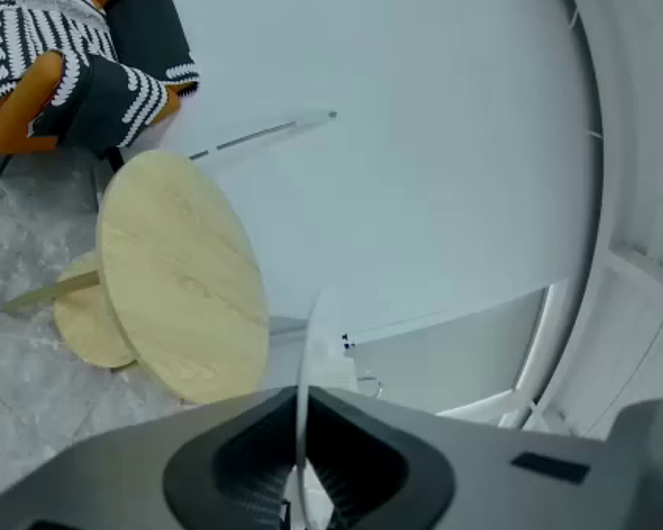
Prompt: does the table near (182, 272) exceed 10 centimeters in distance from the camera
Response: Yep.

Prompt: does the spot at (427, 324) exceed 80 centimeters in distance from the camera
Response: Yep.

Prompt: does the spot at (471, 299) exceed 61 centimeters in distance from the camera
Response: Yep.

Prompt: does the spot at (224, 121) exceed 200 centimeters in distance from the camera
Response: Nope.

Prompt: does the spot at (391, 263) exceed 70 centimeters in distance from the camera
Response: Yep.

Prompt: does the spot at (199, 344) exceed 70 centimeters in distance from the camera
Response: Nope.

